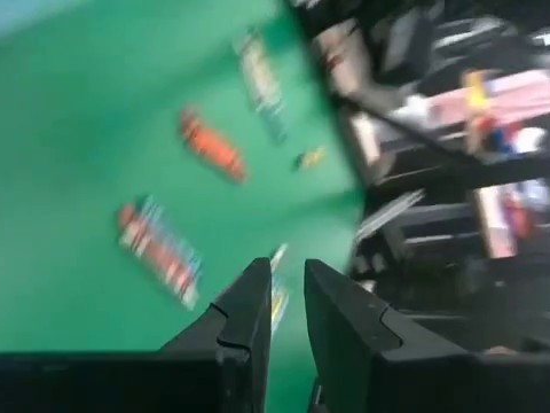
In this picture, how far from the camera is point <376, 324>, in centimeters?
around 7 centimeters
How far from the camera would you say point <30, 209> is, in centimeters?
around 21 centimeters
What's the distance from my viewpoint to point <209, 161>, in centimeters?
around 36 centimeters
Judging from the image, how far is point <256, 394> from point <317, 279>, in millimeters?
around 34 millimeters
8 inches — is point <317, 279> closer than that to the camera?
yes
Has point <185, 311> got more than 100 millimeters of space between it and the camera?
yes
